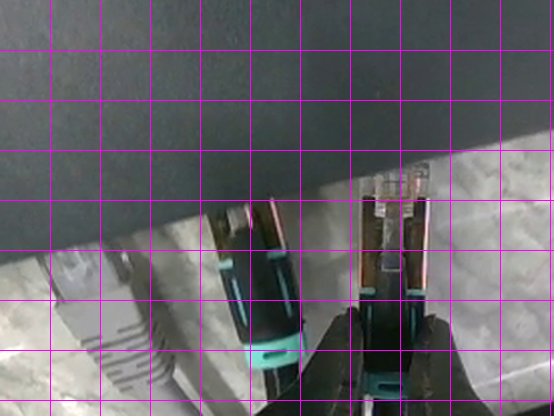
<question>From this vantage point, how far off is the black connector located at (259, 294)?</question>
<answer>Its depth is about 13.9 cm.</answer>
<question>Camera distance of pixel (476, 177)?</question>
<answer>Somewhere near 15.0 cm.</answer>
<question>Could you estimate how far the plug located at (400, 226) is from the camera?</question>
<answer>About 13.2 cm.</answer>
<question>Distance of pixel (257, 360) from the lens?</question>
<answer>I'd estimate 14.5 cm.</answer>
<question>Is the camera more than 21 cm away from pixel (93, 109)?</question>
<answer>nope</answer>
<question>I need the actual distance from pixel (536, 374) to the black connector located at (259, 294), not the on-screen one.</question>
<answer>It comes to 6.9 cm.</answer>
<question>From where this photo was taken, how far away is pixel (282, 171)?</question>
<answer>It's roughly 12.3 cm from the lens.</answer>
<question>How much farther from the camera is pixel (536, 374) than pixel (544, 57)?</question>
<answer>Close to 5.2 cm.</answer>
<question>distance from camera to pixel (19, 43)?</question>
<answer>Maybe 11.5 cm.</answer>
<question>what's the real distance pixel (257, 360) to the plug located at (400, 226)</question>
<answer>It comes to 3.7 cm.</answer>
